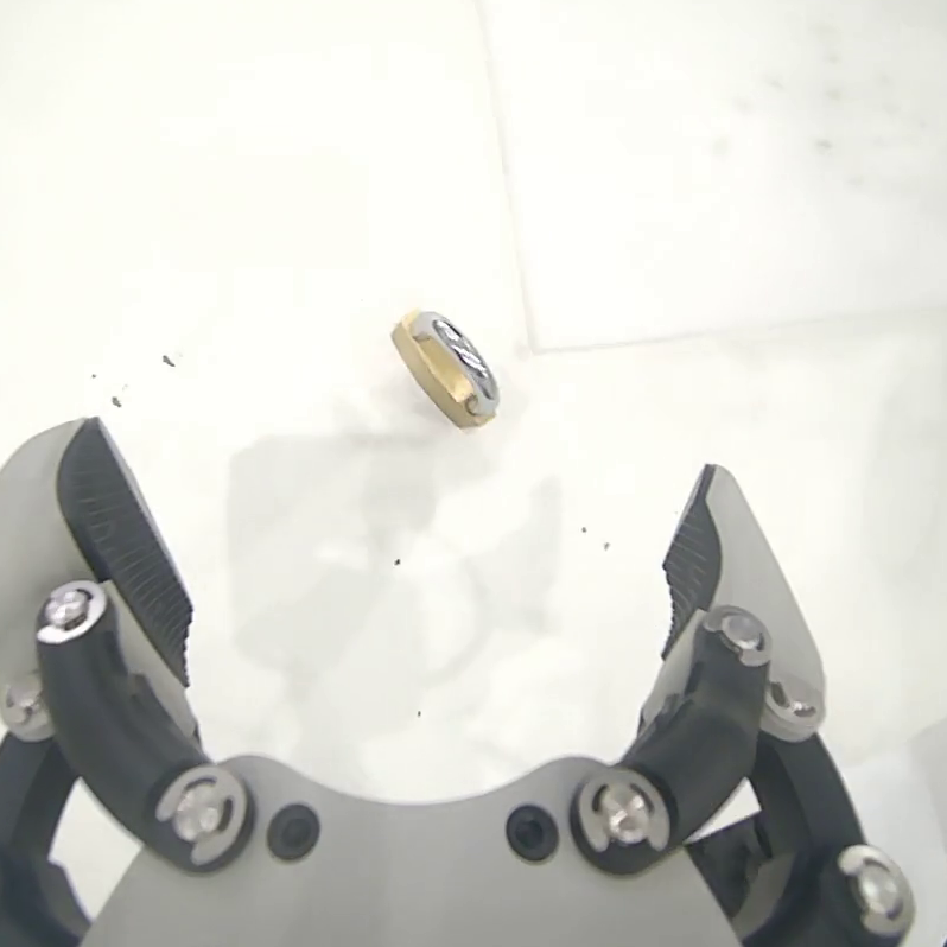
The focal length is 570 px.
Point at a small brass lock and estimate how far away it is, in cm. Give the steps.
Pixel: (447, 374)
Endpoints: (411, 312), (485, 422)
Size in pixels = √((485 − 411)² + (422 − 312)²) = 133 px
True size ≈ 4.5 cm
Depth = focal length × true size ÷ size in pixels = 570 × 4.5 ÷ 133 = 19.3 cm
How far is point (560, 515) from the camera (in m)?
0.237
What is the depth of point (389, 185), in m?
0.221
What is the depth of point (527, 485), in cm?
23.5
